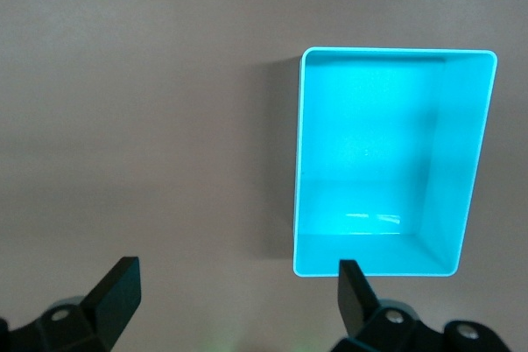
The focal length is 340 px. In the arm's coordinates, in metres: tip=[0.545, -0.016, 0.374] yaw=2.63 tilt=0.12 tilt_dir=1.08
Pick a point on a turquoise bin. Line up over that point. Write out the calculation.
Turquoise bin: pixel (391, 119)
Going straight down, the gripper lands at: (254, 124)
Error right in the image ~ 0.214 m
Error up in the image ~ 0.004 m
Image right, in the arm's axes = (cos(yaw), sin(yaw)) = (cos(2.63), sin(2.63)) = (-0.872, 0.490)
Image up, in the arm's axes = (-sin(yaw), cos(yaw)) = (-0.490, -0.872)
Move = error right * image right + error up * image up = 0.214 * (-0.872, 0.490) + 0.004 * (-0.490, -0.872) = (-0.189, 0.101) m
New position = tip + move = (0.545, -0.016) + (-0.189, 0.101) = (0.356, 0.085) m
Distance to move = sqrt((-0.189)**2 + 0.101**2) = 0.214 m
Lined up before moving (within 0.02 m)? 0.214 >= 0.02, so no
